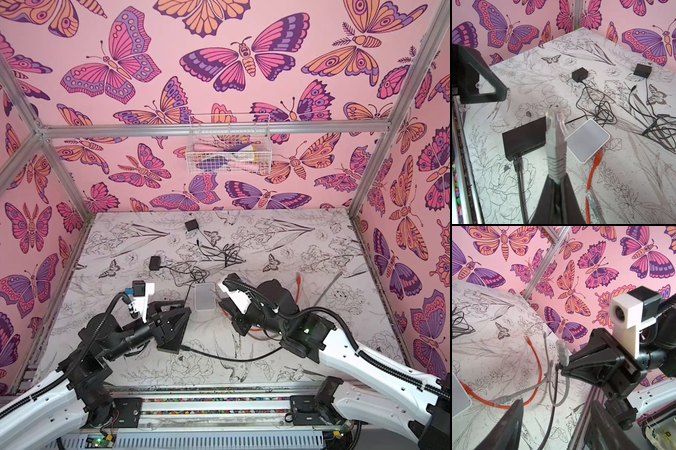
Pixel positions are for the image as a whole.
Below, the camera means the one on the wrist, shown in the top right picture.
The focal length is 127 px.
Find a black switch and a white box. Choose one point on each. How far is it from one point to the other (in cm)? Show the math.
Black switch: at (524, 138), depth ≈ 32.2 cm
White box: at (587, 139), depth ≈ 31.3 cm
Difference across the image ≈ 16.1 cm
Depth difference = 32.2 − 31.3 = 0.9 cm
Total distance = √(difference across the image² + depth difference²) = √(16.1² + 0.9²) = 16.1 cm
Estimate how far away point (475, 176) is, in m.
0.302
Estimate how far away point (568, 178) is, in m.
0.085
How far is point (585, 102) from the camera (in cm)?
41.0
